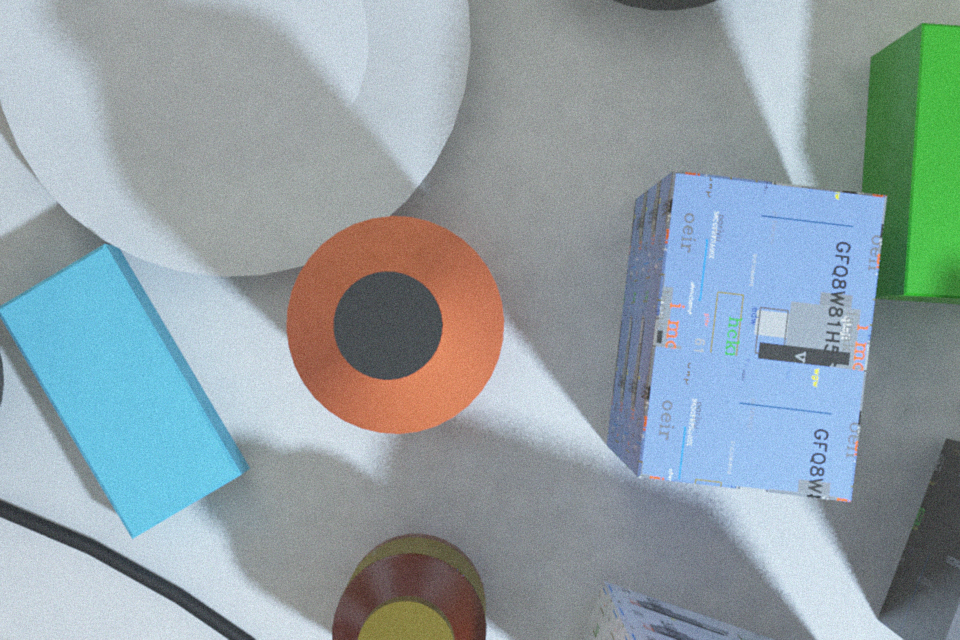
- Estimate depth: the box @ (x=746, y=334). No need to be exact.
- approx. 631 mm
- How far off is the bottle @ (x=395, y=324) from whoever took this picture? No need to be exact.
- approx. 607 mm
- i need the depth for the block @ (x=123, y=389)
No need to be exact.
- approx. 755 mm
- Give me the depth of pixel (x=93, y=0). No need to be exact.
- approx. 780 mm
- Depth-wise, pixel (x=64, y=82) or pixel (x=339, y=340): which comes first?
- pixel (x=339, y=340)
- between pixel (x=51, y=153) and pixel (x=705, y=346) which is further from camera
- pixel (x=51, y=153)
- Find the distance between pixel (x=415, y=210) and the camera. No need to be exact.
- approx. 787 mm
